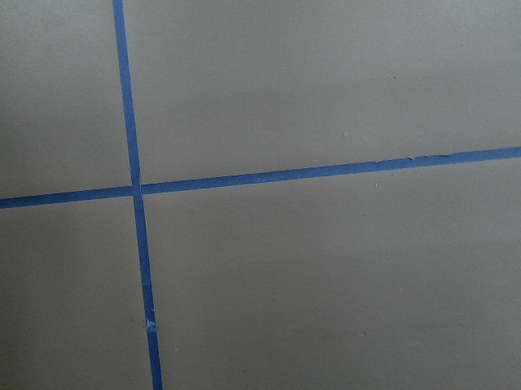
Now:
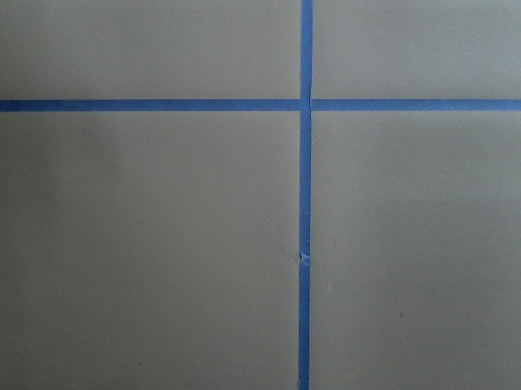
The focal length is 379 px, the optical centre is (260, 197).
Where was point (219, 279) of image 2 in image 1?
[78, 349]
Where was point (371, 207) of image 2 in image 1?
[204, 274]
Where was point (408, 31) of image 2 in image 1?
[216, 119]
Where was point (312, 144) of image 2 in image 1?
[146, 223]
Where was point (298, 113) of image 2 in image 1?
[131, 197]
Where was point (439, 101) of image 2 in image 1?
[251, 175]
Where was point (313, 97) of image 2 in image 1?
[142, 183]
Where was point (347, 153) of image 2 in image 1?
[177, 228]
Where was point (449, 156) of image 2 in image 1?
[267, 222]
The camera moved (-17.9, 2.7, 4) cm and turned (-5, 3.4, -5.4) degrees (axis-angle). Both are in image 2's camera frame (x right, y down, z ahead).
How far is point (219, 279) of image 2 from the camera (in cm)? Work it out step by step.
In image 1: (78, 349)
Lens distortion: small
Corrected for the turn = (78, 349) rotated by (5, -3.4, 5.4) degrees = (43, 297)
Parallax in x = 43 - 219 = -176 px
Pixels from centre = 43 - 260 = -217 px
Depth = (focal length * move right - pixels from centre * move ahead) / parallax = (379 * (-17.9) - (-217) * 4) / (-176) = (-6784.1 - (-868)) / (-176) = -5916.1 / (-176) = 33.6 cm
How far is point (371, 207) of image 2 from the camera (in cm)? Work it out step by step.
In image 1: (204, 274)
Lens distortion: small
Corrected for the turn = (204, 274) rotated by (5, -3.4, 5.4) degrees = (176, 234)
Parallax in x = 176 - 371 = -195 px
Pixels from centre = 176 - 260 = -84 px
Depth = (focal length * move right - pixels from centre * move ahead) / parallax = (379 * (-17.9) - (-84) * 4) / (-195) = (-6784.1 - (-336)) / (-195) = -6448.1 / (-195) = 33.1 cm
